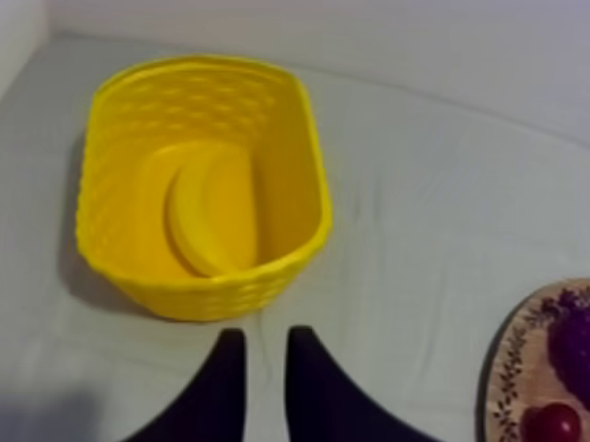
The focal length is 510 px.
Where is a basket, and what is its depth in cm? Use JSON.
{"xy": [198, 292], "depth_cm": 36.6}
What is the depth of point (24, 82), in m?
0.591
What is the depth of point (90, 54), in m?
0.622
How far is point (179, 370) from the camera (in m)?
0.439
